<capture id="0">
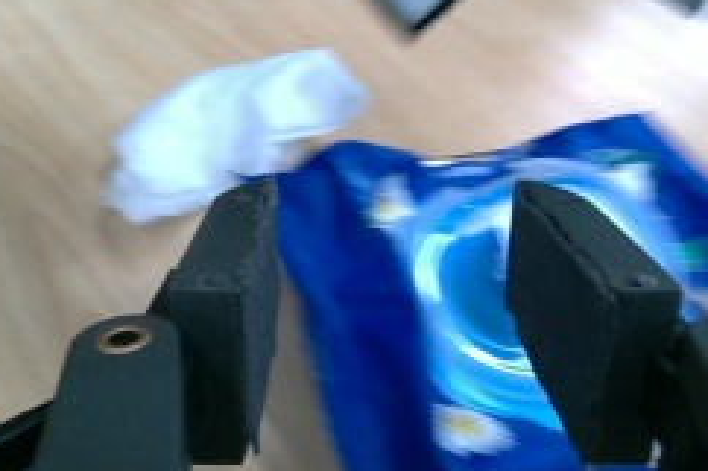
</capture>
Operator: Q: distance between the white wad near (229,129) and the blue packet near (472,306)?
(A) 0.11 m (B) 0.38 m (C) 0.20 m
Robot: A
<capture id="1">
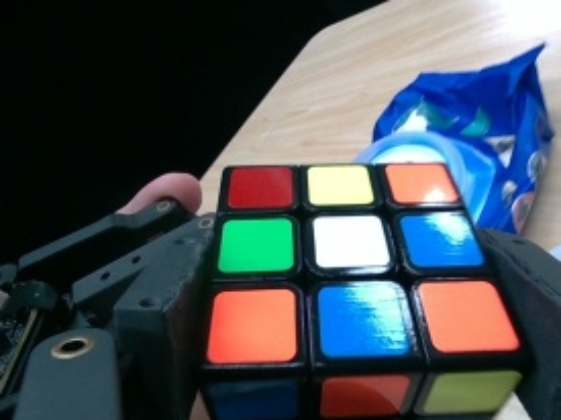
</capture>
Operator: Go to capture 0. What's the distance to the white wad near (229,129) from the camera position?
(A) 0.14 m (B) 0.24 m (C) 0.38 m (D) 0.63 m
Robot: B
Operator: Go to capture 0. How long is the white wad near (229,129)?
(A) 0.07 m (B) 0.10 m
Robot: B
